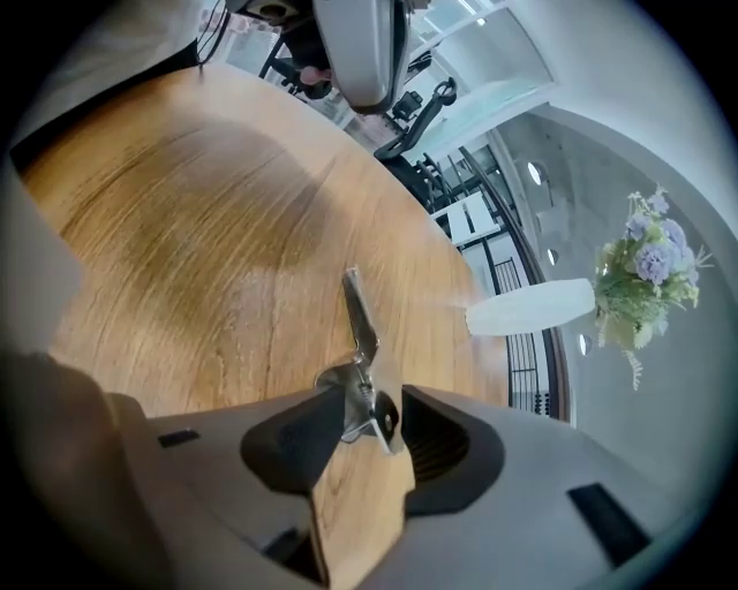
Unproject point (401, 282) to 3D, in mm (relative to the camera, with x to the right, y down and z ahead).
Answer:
(32, -17, 181)

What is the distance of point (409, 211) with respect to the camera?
0.814 feet

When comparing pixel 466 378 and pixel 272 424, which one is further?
pixel 466 378

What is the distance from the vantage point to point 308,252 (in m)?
0.118

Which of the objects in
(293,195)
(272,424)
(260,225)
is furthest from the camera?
(293,195)

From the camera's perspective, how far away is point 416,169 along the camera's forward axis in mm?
1252

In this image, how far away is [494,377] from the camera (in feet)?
1.157

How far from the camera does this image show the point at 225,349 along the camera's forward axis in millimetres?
71

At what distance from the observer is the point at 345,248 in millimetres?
142

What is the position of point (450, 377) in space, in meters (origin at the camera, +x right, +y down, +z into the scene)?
(0.102, 0.102, 0.204)

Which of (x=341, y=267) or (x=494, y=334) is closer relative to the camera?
(x=341, y=267)

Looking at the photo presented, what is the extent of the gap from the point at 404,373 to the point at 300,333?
10.0 centimetres

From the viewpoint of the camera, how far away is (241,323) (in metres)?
0.079

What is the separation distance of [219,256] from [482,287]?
533 mm

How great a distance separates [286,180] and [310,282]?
3.54 inches

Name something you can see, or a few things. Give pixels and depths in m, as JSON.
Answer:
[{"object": "clip", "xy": [359, 345], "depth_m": 0.129}]

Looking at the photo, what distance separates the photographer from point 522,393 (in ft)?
12.567

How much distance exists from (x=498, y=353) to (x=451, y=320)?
0.340 metres
